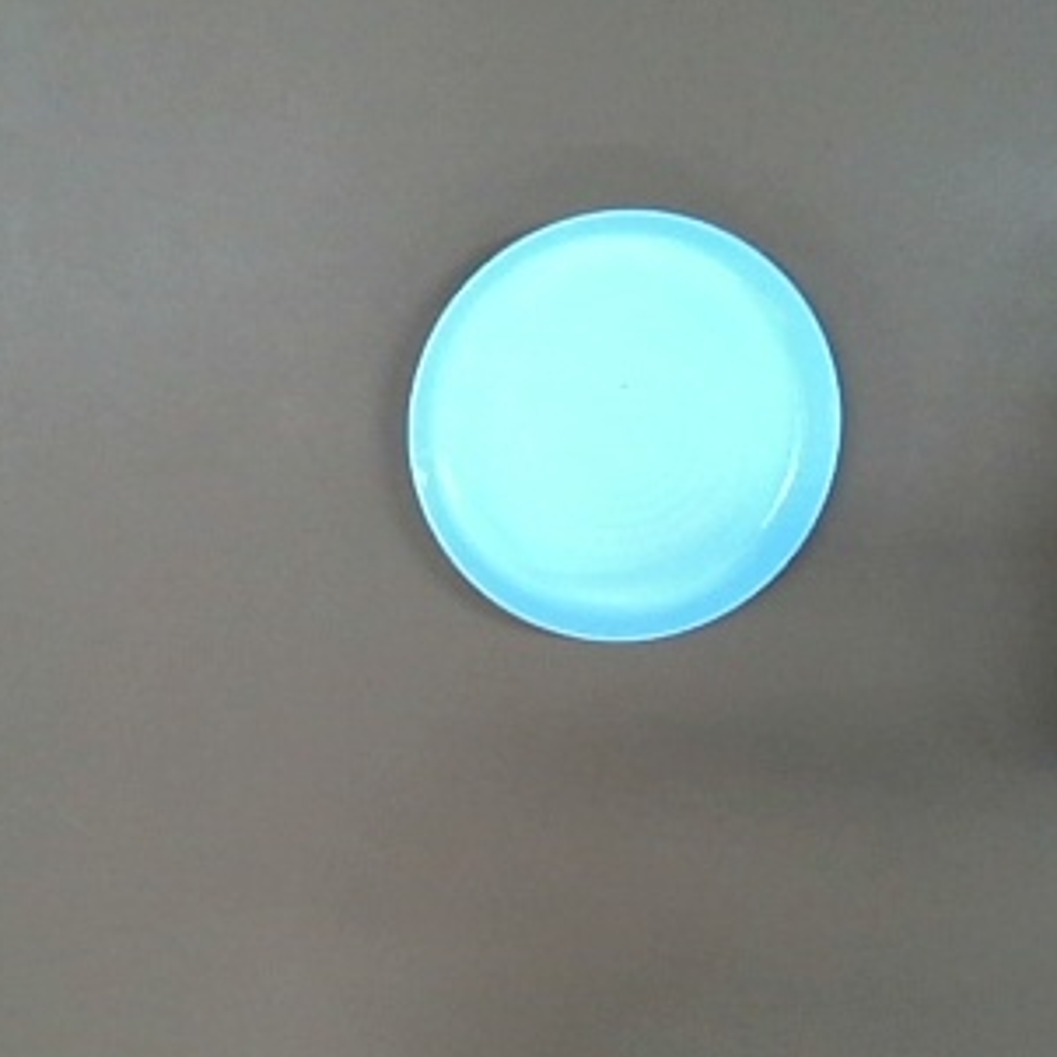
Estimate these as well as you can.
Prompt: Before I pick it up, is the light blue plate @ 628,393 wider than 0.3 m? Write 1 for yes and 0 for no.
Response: 0

